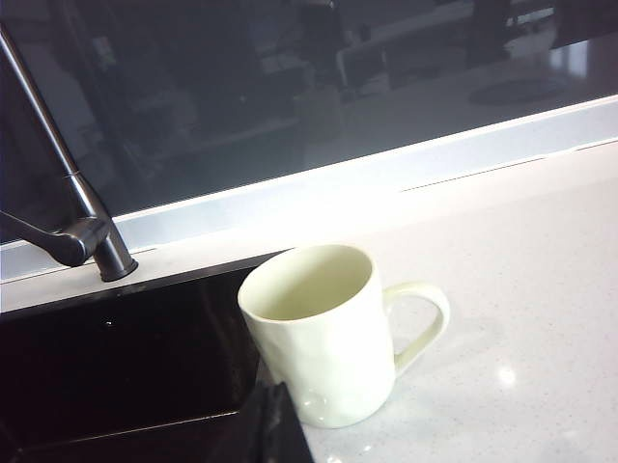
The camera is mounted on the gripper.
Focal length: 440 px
1. If a waterline drawn on the image rose steadily from its bottom edge, which of the faucet or the round dark inset would it reach last?
A: the faucet
B: the round dark inset
B: the round dark inset
2. If this photo were mirrored left-to-right, would the round dark inset then appear to the right of the mug?
A: no
B: yes
A: no
3. If things can only be pushed leftward in the camera's view, which of the round dark inset or the faucet should be pushed to widen the gap between them?
A: the round dark inset
B: the faucet
B: the faucet
4. If this scene were split into depth-ordered layers for compositing, would the layer for the round dark inset sit below the layer for the mug?
A: no
B: yes
B: yes
5. By the rule that equal-sized things look smaller with distance, which of two equal-sized objects at these positions would seem largest, the faucet or the mug?
A: the faucet
B: the mug
B: the mug
6. From the point of view of a person staring straight into this camera, is the faucet toward their left or right?
A: left
B: right
B: right
